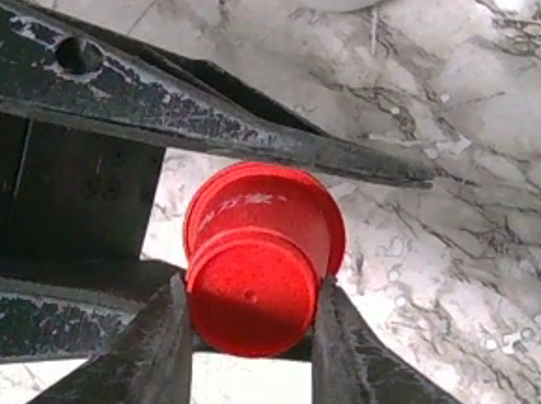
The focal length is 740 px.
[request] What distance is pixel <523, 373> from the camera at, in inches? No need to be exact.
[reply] 11 inches.
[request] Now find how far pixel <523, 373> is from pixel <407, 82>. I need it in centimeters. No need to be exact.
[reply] approx 15 centimeters
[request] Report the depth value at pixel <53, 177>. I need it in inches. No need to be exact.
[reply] Pixel <53, 177> sits about 7 inches away.
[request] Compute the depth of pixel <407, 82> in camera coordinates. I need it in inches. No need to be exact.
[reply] Pixel <407, 82> sits about 14 inches away.
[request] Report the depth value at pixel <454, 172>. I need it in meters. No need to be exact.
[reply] Maybe 0.33 meters.
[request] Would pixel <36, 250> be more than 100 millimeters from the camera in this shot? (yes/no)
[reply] Yes
